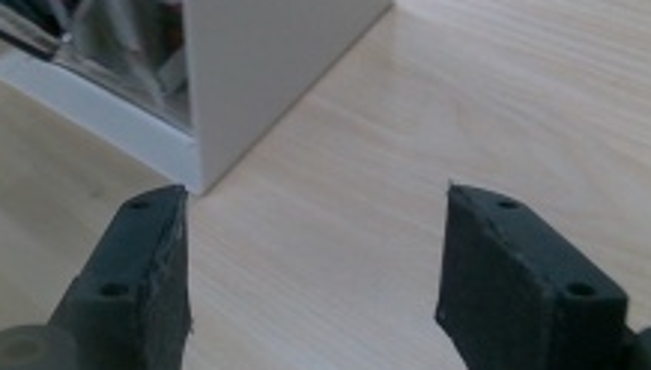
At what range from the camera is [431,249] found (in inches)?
7.97

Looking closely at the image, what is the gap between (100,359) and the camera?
0.231 ft

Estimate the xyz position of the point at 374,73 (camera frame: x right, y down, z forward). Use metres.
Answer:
(0.018, -0.043, 0.255)

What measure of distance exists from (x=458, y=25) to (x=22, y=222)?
0.18 meters

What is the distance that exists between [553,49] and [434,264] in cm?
10.7

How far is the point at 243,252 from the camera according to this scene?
206 millimetres

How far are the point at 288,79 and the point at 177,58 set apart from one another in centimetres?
5.1

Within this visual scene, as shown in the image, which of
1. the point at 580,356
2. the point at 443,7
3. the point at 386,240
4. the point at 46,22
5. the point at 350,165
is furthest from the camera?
the point at 443,7

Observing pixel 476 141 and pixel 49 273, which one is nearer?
pixel 49 273

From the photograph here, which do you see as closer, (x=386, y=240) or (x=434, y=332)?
(x=434, y=332)

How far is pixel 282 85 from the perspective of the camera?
0.23 m

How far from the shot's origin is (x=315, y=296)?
7.65 inches

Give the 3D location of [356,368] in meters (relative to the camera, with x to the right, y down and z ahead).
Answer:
(0.008, 0.050, 0.179)

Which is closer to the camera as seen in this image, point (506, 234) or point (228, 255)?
point (506, 234)

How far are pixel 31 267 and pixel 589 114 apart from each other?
197 millimetres

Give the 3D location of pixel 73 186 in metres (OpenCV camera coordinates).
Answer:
(-0.093, 0.000, 0.231)

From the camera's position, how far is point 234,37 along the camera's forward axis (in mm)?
199

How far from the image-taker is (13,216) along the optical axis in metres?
0.22

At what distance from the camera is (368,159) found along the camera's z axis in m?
0.23

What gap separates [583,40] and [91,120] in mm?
193

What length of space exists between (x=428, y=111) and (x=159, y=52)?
10.0 cm

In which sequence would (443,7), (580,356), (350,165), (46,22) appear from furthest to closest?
(443,7) → (350,165) → (46,22) → (580,356)

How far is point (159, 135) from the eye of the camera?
243mm
